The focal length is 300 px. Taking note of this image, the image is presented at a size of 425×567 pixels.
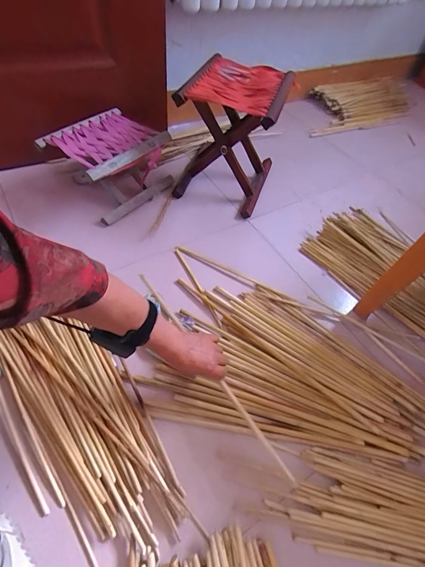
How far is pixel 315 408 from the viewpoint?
58.5 centimetres

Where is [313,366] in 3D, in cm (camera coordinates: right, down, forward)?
(21.6, 17.7, 63.8)

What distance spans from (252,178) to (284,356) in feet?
2.09

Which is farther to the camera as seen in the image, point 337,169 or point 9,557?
point 337,169

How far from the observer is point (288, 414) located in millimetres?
574

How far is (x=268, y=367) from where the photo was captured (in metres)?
0.63

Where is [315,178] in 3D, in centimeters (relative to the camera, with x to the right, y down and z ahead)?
(42.6, -43.3, 123.7)

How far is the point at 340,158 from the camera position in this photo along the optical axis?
46.21 inches

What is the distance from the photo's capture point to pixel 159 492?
48.5 cm

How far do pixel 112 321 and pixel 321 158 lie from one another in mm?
1151

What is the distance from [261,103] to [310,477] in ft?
2.56

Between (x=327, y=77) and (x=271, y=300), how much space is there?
1114mm

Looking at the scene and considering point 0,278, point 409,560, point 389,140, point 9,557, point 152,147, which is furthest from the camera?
point 389,140

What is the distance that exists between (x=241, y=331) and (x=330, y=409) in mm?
233

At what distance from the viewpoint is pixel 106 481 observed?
0.48 m

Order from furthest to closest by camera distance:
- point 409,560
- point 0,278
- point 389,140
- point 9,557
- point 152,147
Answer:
point 389,140, point 152,147, point 409,560, point 9,557, point 0,278

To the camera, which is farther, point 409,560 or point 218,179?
point 218,179

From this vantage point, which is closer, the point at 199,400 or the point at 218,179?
the point at 199,400

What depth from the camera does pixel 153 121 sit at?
1.02m

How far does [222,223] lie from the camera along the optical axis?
0.90 metres

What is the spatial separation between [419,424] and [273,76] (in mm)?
889

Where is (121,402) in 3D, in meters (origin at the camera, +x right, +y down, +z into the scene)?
(-0.172, 0.224, 0.563)

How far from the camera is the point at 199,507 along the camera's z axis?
0.49 meters
